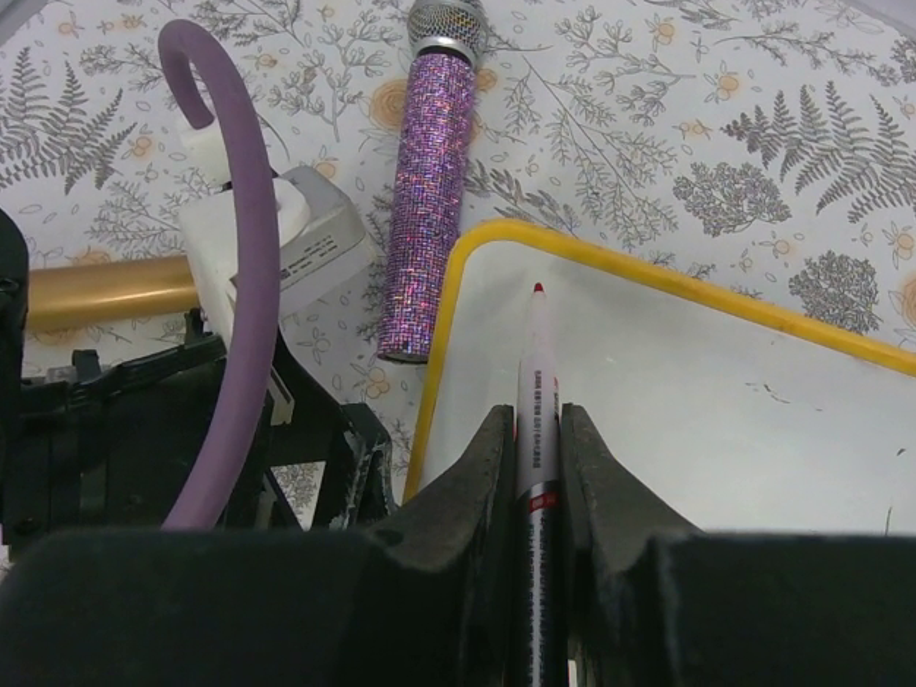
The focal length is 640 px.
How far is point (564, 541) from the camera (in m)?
0.10
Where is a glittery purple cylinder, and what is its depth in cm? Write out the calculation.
Pixel: (438, 84)
Opposite edges: (394, 204), (459, 211)
Apparent size = sqrt((459 - 394)^2 + (211 - 204)^2) = 65 px
Real size ≈ 3.7 cm
Depth = focal length * real size / apparent size = 640 * 3.7 / 65 = 36.4 cm
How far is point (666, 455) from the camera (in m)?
0.23
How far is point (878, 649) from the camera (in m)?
0.03
